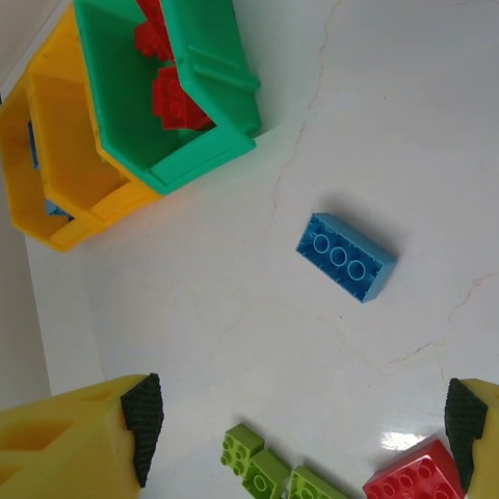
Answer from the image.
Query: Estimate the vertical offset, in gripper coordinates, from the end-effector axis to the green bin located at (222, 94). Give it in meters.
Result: In gripper coordinates, the vertical correction needed to align with the green bin located at (222, 94) is 0.040 m up.
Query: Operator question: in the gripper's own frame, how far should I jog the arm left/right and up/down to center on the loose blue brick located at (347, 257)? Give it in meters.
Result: The alignment correction needed for the loose blue brick located at (347, 257) in gripper coordinates is 0.029 m to the right and 0.053 m down.
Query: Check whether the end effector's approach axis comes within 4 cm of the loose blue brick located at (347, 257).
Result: no
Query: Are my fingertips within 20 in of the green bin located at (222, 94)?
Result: yes
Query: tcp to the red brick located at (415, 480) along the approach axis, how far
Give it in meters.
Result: Looking down the gripper's axis, the fingertips are behind the red brick located at (415, 480) by 0.094 m.
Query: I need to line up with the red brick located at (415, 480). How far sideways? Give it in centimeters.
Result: Taken left-right from the claw, the red brick located at (415, 480) is located 7.1 cm to the right.
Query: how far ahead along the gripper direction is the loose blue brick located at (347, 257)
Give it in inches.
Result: To be level with the loose blue brick located at (347, 257), the gripper must still advance 6.7 in.
